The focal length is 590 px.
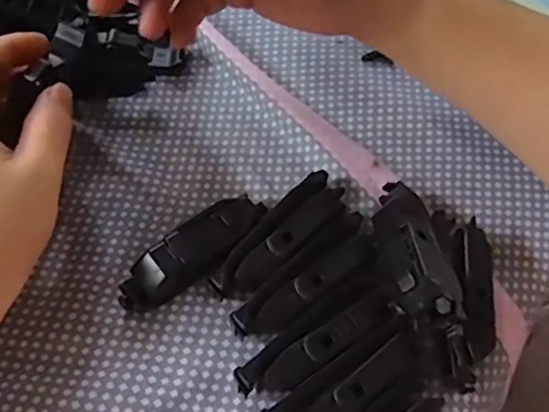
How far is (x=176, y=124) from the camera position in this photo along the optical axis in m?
0.32

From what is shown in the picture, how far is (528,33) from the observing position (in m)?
0.28

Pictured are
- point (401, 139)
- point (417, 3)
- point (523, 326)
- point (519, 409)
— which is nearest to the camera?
point (417, 3)

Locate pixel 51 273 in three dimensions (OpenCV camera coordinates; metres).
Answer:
(-0.106, 0.032, 0.276)

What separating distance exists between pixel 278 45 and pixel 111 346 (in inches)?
7.46

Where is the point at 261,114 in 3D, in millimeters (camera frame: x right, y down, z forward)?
(-7, -50, 321)

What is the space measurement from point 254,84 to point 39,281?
0.15m

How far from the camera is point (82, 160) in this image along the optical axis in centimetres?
30.2

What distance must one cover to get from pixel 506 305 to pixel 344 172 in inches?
3.95

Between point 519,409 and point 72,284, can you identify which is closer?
point 72,284

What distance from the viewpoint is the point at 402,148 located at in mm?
320

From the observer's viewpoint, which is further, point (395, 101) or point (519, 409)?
point (519, 409)

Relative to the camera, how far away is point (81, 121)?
12.16 inches

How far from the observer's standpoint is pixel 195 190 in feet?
0.99

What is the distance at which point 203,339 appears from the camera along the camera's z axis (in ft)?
0.88

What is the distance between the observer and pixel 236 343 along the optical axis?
0.27m

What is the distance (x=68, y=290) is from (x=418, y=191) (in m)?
0.18

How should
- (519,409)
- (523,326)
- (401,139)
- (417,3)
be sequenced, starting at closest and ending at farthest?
(417,3)
(523,326)
(401,139)
(519,409)

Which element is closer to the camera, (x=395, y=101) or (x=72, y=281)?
(x=72, y=281)

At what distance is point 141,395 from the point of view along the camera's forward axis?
255mm

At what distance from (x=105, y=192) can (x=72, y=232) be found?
26mm

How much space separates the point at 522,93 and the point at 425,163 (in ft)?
0.20

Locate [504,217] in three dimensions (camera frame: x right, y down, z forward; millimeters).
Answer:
(117, 6, 309)
